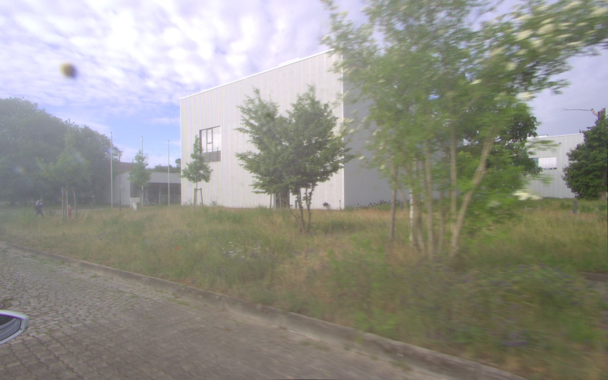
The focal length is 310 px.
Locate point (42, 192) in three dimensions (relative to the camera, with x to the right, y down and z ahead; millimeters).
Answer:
(-40223, -567, 47750)

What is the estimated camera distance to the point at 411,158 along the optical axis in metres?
4.61

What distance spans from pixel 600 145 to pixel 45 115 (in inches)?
3056

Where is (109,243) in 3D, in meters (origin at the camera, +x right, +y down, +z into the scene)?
(-5.18, 1.21, 8.26)

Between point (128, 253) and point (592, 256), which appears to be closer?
point (592, 256)

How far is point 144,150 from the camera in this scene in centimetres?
3113

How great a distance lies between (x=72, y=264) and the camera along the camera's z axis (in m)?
7.23

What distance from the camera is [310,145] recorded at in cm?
932

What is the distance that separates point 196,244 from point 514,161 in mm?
5435

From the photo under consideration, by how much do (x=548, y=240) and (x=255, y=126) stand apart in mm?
8478

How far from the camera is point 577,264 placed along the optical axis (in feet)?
17.8

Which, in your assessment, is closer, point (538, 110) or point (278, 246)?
point (538, 110)

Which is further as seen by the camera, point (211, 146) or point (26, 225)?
point (211, 146)

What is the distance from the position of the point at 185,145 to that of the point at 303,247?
39.9 m

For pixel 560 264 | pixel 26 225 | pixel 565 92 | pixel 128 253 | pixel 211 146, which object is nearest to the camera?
pixel 565 92

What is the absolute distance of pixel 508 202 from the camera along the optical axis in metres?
3.41

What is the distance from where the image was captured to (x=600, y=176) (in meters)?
42.2

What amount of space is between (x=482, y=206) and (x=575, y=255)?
381 centimetres

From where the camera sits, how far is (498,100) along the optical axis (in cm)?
363

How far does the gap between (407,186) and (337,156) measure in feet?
15.4

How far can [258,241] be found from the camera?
607cm

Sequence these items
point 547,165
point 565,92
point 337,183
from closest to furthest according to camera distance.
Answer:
point 565,92, point 337,183, point 547,165

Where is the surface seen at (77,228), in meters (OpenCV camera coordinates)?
(-9.02, 1.25, 12.36)
